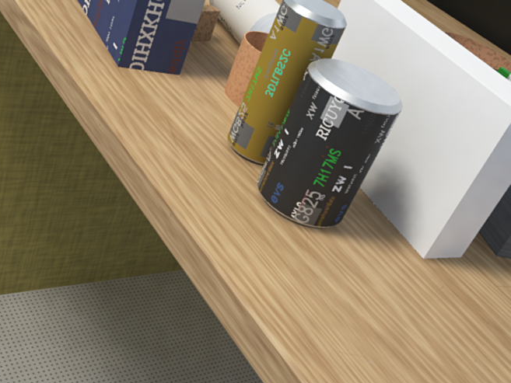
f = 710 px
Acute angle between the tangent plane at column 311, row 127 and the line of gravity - 0 deg
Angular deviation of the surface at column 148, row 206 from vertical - 0 deg
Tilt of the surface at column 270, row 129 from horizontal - 90 deg
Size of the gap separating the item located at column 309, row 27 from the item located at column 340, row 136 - 0.8 cm
